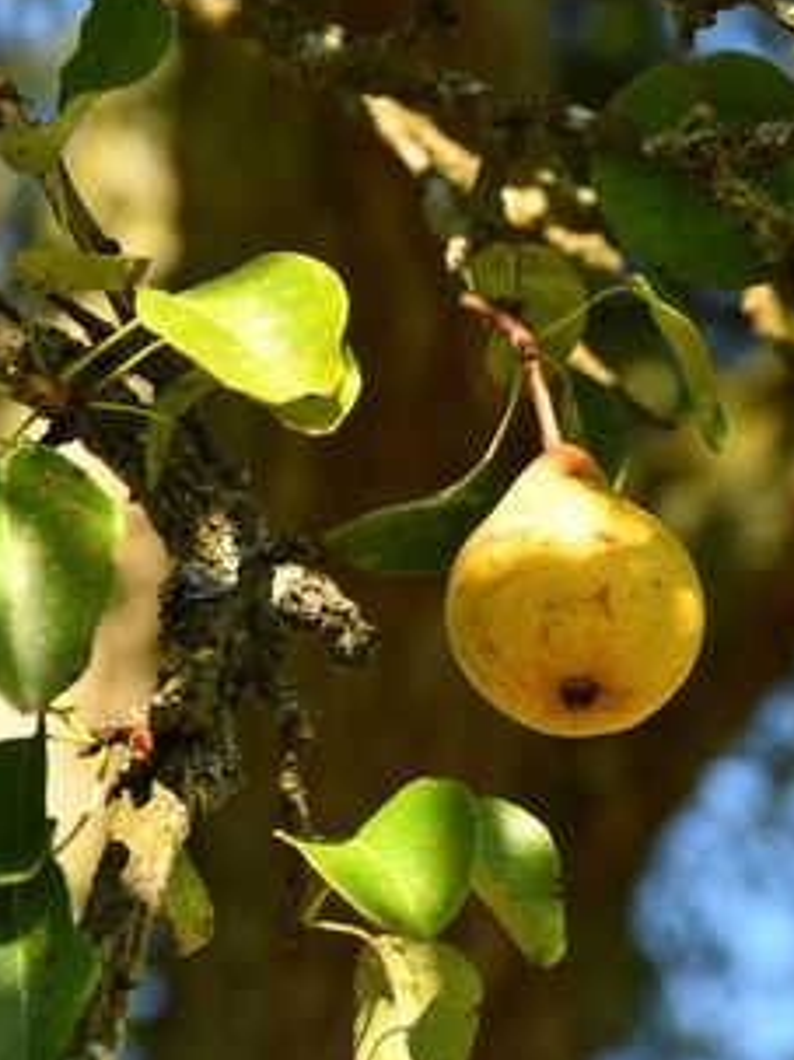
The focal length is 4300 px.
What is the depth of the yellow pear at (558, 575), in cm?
55.0
